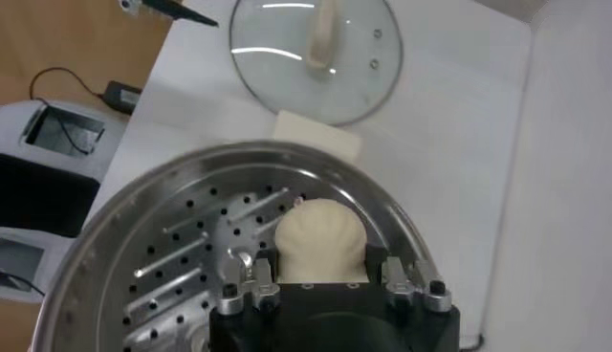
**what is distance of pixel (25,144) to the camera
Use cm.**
88.7

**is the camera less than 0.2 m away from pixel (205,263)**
No.

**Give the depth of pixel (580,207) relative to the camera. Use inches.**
14.5

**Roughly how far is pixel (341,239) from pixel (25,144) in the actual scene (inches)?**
42.0

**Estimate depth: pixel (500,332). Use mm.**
421

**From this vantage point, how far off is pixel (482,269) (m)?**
0.461

